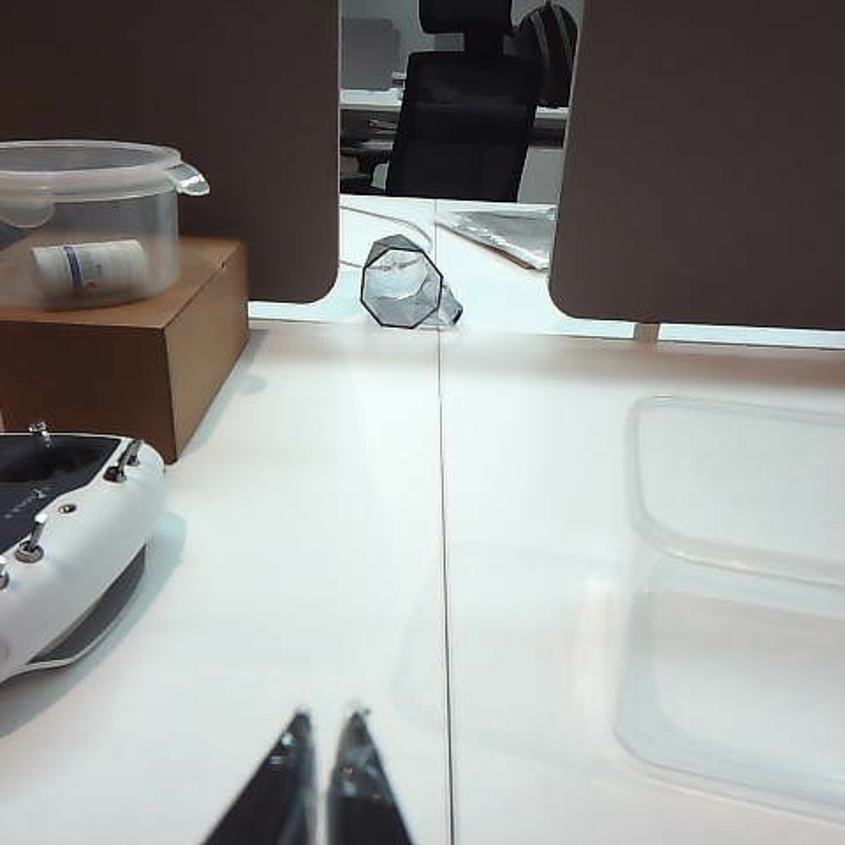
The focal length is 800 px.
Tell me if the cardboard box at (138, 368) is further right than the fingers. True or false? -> false
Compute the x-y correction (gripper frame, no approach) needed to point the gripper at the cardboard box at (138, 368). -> left by 15.4 cm, down by 12.0 cm
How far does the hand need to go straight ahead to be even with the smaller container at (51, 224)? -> 39.2 cm
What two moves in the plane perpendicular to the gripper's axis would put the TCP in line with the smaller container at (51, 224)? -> left by 20.0 cm, down by 4.3 cm
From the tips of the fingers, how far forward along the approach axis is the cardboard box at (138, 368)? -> 36.2 cm
